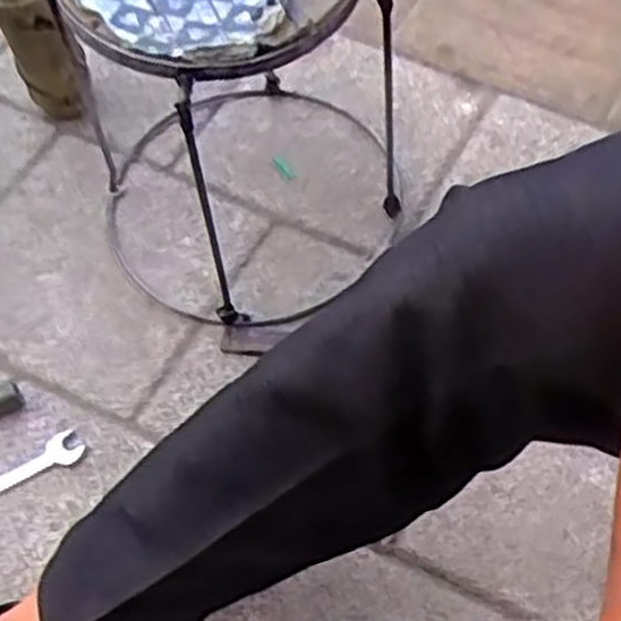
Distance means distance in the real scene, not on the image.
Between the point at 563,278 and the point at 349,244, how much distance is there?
1.605ft

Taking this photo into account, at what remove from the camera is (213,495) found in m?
0.49

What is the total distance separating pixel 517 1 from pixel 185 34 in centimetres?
53.3

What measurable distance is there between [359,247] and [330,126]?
14.4cm

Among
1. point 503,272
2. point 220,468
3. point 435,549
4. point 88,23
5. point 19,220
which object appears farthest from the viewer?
point 19,220

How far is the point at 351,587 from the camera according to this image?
2.243 feet

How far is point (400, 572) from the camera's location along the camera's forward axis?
687mm

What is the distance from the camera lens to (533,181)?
38.3 centimetres

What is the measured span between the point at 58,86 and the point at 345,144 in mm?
278

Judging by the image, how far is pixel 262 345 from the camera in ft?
2.59

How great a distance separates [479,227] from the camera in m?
0.38

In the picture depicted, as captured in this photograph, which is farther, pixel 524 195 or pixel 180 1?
pixel 180 1

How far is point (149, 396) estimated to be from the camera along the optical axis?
0.78m

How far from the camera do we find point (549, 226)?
368 millimetres

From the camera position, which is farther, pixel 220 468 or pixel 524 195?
pixel 220 468

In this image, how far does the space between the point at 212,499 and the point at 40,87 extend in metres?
0.56

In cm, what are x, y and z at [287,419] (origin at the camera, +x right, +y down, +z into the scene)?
(-1.2, 5.7, 45.6)

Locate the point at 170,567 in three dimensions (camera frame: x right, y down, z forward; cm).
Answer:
(-8.2, 15.1, 51.1)

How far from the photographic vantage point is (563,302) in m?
0.37

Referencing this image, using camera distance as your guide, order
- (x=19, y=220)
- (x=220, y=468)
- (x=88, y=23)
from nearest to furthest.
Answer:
(x=220, y=468)
(x=88, y=23)
(x=19, y=220)

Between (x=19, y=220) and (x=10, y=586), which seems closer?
(x=10, y=586)

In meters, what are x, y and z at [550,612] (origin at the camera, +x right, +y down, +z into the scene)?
(0.187, 0.235, 0.655)

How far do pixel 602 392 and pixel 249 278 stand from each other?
492 mm
